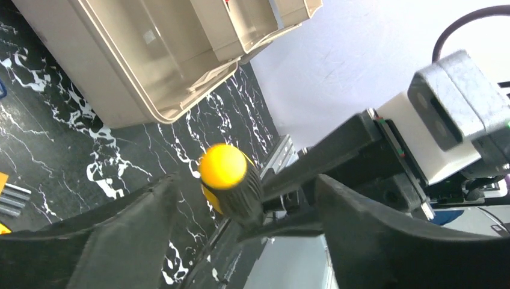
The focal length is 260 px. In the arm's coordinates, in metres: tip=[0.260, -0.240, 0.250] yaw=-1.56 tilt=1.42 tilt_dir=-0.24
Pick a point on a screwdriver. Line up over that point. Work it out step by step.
Screwdriver: pixel (231, 186)
Where the gripper would land: (49, 211)
Gap right in the image ≈ -0.033 m (as if seen from straight overhead; perspective puts the point's pixel right of the landing spot)
Gap up in the image ≈ -0.015 m (as if seen from straight overhead; perspective puts the point's pixel above the landing spot)
Image right, in the arm's axes = (cos(yaw), sin(yaw)) = (cos(-1.56), sin(-1.56)) = (0.011, -1.000)
Image up, in the arm's axes = (-sin(yaw), cos(yaw)) = (1.000, 0.011)
Move = gap right × image right + gap up × image up = -0.033 × (0.011, -1.000) + (-0.015) × (1.000, 0.011) = (-0.015, 0.033) m
Goal = tip + move = (0.260, -0.240) + (-0.015, 0.033) = (0.245, -0.207) m
Length of the move = √((-0.015)² + 0.033²) = 0.036 m
Lined up before moving (within 0.02 m)? 0.036 ≥ 0.02, so no
